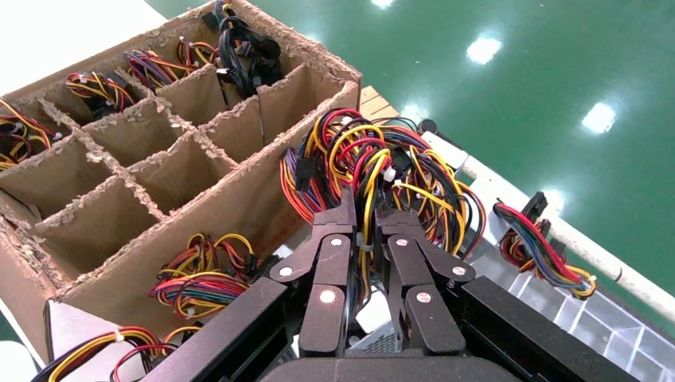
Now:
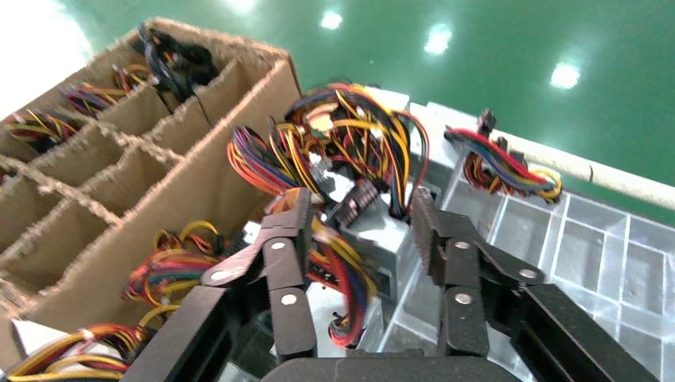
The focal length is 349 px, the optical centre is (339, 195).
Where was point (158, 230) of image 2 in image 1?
[195, 232]
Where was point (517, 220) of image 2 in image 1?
[532, 295]
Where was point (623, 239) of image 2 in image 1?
[633, 346]
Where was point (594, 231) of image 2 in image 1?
[603, 326]
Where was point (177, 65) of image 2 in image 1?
[243, 52]
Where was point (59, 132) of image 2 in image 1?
[116, 98]
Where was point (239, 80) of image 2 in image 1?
[301, 84]
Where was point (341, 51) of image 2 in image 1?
[391, 41]
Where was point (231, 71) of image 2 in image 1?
[296, 74]
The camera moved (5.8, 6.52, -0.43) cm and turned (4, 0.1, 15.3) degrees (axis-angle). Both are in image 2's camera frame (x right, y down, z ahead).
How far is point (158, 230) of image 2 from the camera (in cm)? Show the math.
Same point in image 1: (195, 232)
Lens distortion: small
Corrected for the turn = (195, 232) rotated by (-4, -0.1, -15.3) degrees = (211, 294)
Parallax in y = 294 − 230 = 64 px
Pixels from centre = 294 − 195 = 99 px
Depth = (focal length × move down − pixels from centre × move ahead) ÷ parallax = (349 × 6.52 − 99 × (-0.43)) ÷ 64 = (2275.48 − (-42.57)) ÷ 64 = 2318.05 ÷ 64 = 36.2 cm
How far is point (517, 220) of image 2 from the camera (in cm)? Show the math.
Same point in image 1: (532, 295)
Lens distortion: small
Corrected for the turn = (532, 295) rotated by (-4, -0.1, -15.3) degrees = (558, 266)
Parallax in y = 266 − 220 = 46 px
Pixels from centre = 266 − 195 = 71 px
Depth = (focal length × move down − pixels from centre × move ahead) ÷ parallax = (349 × 6.52 − 71 × (-0.43)) ÷ 46 = (2275.48 − (-30.53)) ÷ 46 = 2306.01 ÷ 46 = 50.1 cm
